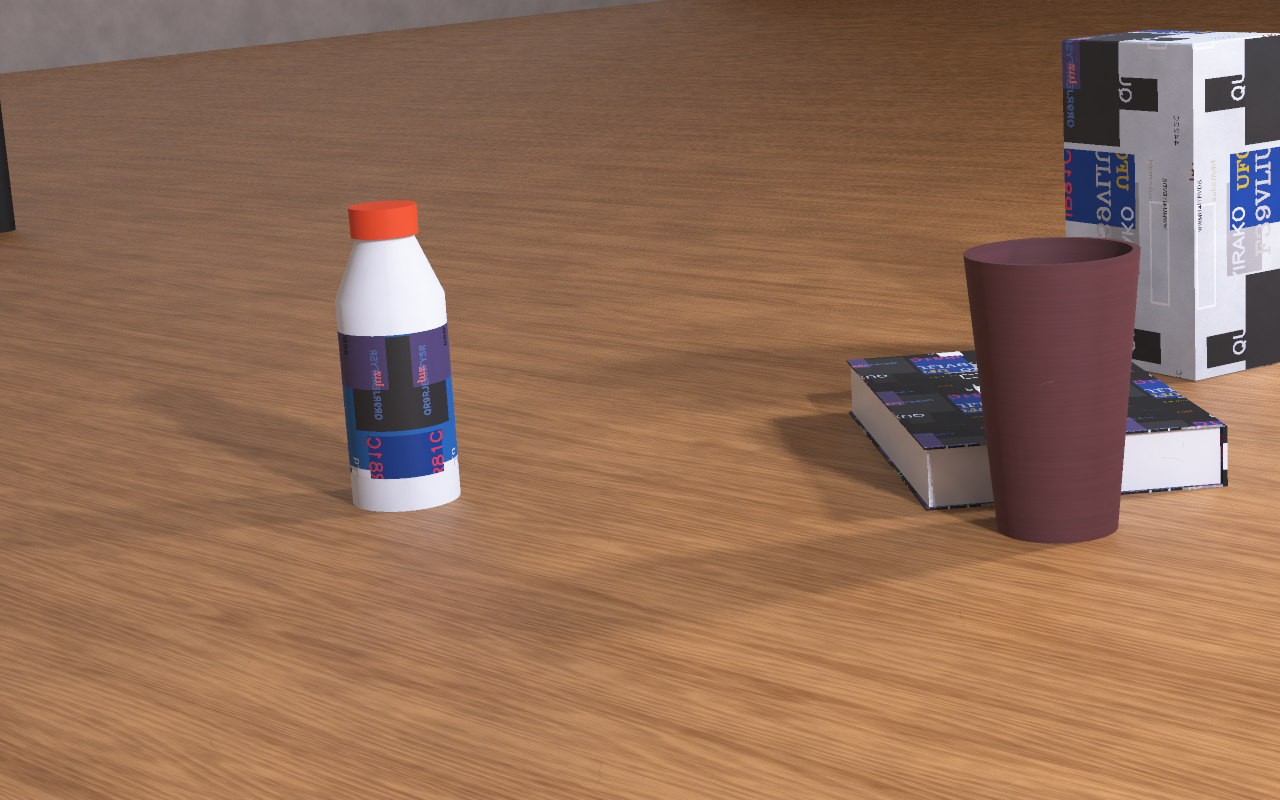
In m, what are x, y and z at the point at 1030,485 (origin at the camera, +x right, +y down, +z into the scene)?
(0.154, 0.034, 0.906)

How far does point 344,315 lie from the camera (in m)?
1.008

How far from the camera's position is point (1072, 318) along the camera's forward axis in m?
0.881

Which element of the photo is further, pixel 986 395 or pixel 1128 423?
pixel 1128 423

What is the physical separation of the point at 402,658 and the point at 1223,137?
0.554m

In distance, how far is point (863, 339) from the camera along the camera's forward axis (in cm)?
133.3

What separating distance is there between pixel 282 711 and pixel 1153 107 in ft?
1.976

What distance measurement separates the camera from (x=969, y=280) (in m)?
0.906

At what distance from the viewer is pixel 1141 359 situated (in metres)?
1.204

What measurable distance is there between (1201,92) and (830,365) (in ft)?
0.827

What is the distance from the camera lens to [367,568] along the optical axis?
3.066 feet

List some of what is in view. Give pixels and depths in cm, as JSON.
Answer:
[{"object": "bottle", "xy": [395, 365], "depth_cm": 100.4}, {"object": "box", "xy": [1182, 187], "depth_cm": 115.8}]

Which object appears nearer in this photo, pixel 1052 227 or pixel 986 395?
pixel 986 395

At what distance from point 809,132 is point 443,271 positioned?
85.2cm

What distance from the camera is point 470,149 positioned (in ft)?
8.123

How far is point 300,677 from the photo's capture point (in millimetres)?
807

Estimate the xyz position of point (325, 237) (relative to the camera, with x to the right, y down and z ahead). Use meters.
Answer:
(-0.257, -0.133, 1.882)

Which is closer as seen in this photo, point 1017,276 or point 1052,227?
point 1017,276
